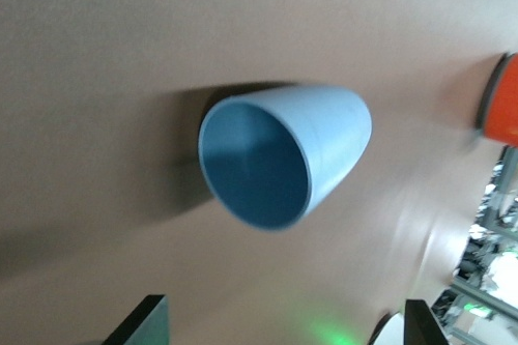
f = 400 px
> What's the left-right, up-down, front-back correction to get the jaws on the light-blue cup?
Left 12 mm, up 67 mm and forward 107 mm.
